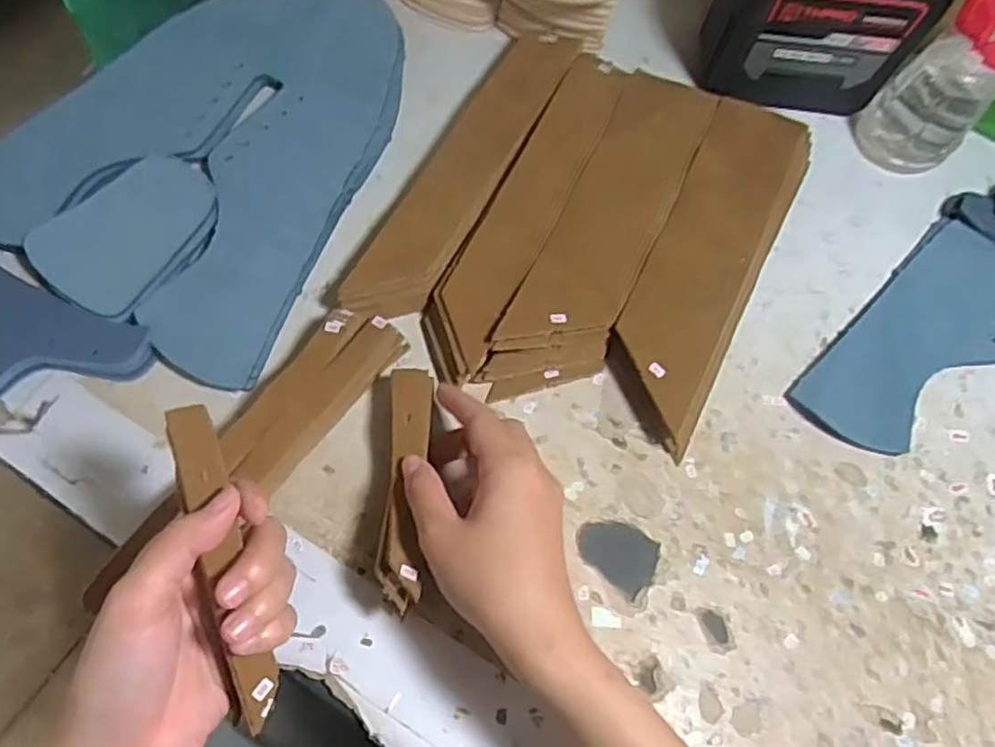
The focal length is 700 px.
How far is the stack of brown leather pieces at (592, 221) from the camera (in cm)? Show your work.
Edges: (675, 83), (521, 394)
Real size ≈ 20.9 cm
Size in the image = √((675 − 521)² + (394 − 83)²) = 347 px
Depth = focal length × real size / size in the image = 700 × 20.9 / 347 = 42.2 cm
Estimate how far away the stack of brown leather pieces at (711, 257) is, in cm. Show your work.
Edges: (803, 123), (663, 446)
Real size ≈ 20.9 cm
Size in the image = √((803 − 663)² + (446 − 123)²) = 352 px
Depth = focal length × real size / size in the image = 700 × 20.9 / 352 = 41.6 cm
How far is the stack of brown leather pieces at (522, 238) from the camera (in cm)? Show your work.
Edges: (596, 61), (438, 374)
Real size ≈ 21.2 cm
Size in the image = √((596 − 438)² + (374 − 61)²) = 351 px
Depth = focal length × real size / size in the image = 700 × 21.2 / 351 = 42.3 cm
